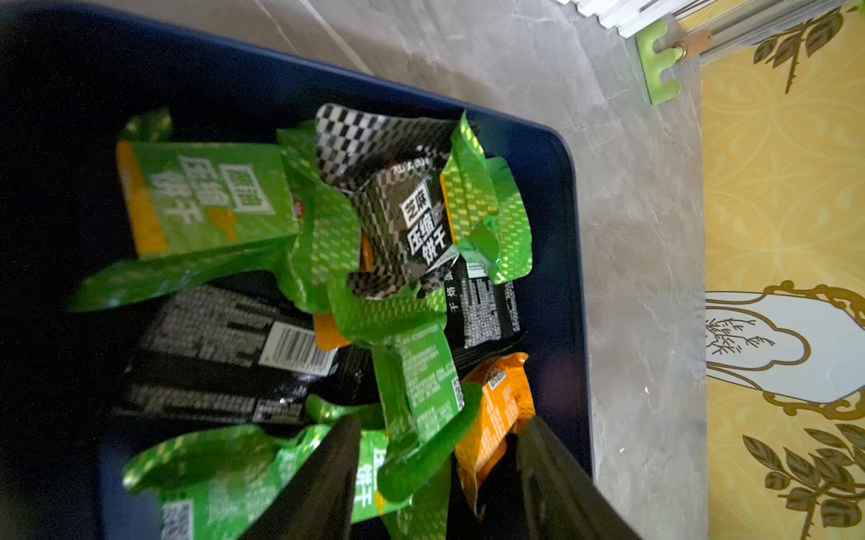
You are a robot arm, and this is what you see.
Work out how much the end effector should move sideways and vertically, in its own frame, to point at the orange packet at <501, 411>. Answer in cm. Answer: The gripper should go 3.8cm right and 5.9cm down.
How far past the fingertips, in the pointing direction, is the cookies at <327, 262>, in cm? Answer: 3.8cm along the approach axis.
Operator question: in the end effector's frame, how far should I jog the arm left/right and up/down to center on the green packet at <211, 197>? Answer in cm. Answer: It's 6.6cm left and 6.4cm up in the gripper's frame.
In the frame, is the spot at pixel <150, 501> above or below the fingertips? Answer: The spot at pixel <150, 501> appears below the fingertips in the frame.
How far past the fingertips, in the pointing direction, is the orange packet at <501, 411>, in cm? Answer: 5.4cm along the approach axis.
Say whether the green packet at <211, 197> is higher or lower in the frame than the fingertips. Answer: In the frame, the green packet at <211, 197> appears higher than the fingertips.
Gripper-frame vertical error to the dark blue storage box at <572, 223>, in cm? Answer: It's 3.4cm up.
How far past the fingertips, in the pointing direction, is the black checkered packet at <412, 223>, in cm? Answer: 5.1cm along the approach axis.
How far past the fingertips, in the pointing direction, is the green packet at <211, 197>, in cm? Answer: 2.6cm along the approach axis.
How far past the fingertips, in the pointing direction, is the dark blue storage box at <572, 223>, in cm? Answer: 8.6cm along the approach axis.
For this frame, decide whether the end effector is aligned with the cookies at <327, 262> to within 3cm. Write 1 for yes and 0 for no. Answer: 0
